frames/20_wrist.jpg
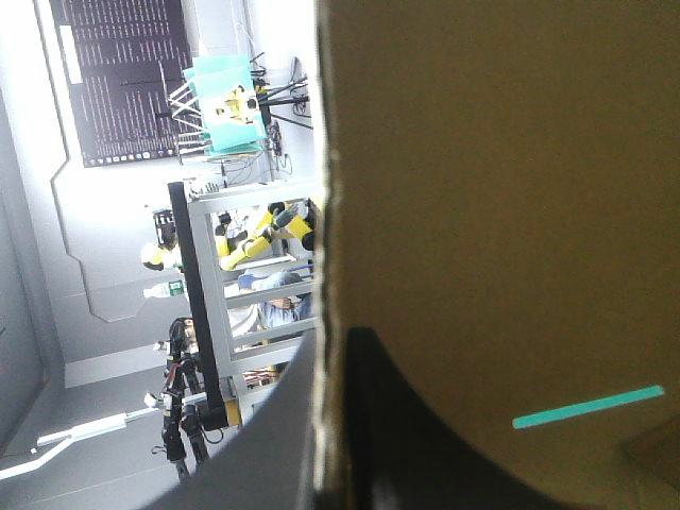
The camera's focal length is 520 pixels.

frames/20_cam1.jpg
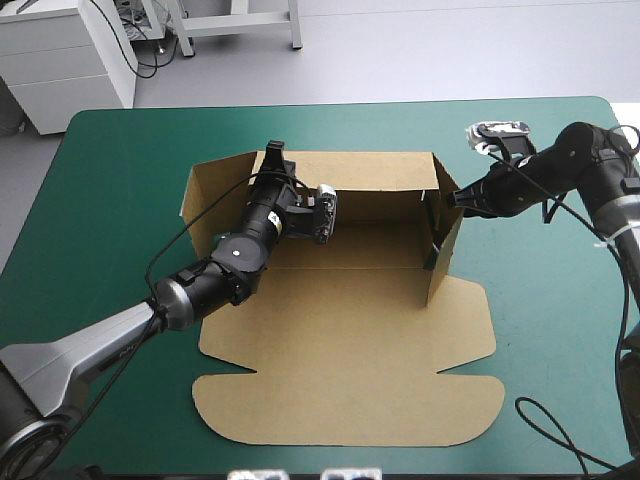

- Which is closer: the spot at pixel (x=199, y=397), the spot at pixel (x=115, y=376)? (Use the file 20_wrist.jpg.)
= spot at pixel (x=199, y=397)
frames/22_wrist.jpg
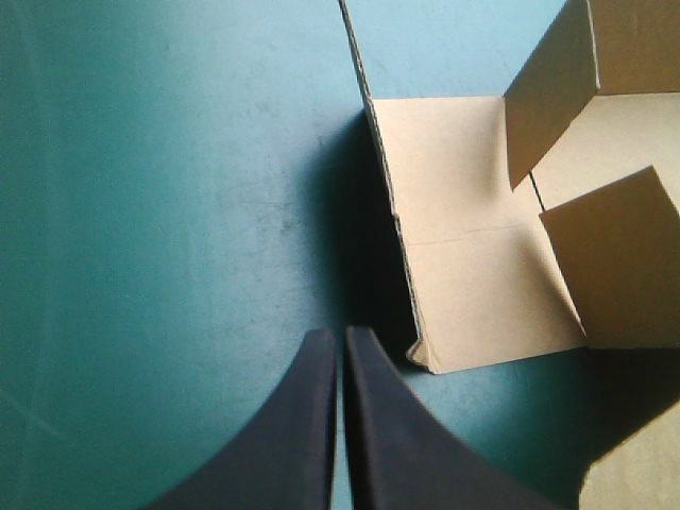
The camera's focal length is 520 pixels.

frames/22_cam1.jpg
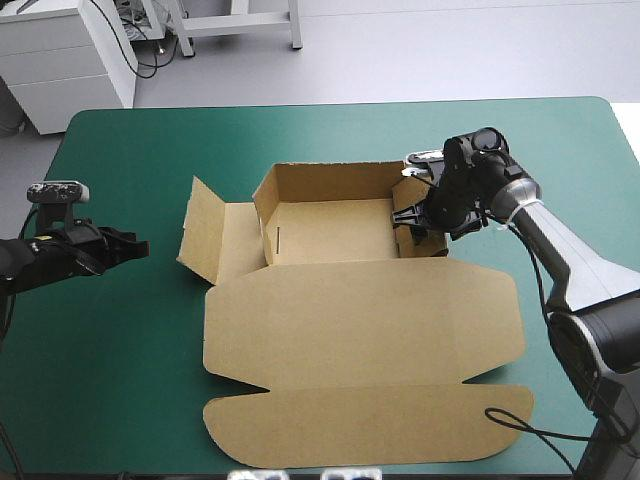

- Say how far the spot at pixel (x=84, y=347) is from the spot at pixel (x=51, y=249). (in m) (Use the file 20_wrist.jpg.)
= 1.01
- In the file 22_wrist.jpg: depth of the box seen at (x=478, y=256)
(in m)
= 0.33
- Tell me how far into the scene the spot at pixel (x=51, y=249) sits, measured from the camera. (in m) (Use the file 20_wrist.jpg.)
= 4.93
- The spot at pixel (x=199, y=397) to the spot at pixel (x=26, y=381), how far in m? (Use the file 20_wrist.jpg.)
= 3.52
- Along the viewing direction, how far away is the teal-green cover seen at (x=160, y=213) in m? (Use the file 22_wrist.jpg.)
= 0.30
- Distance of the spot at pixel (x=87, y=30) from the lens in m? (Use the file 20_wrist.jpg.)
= 4.68
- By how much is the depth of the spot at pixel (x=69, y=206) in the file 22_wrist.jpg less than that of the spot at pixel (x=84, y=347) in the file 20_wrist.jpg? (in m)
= 4.84
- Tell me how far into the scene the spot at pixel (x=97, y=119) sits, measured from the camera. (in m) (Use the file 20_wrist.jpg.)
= 4.82
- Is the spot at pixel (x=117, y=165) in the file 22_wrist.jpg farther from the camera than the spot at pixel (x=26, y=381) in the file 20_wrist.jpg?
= no
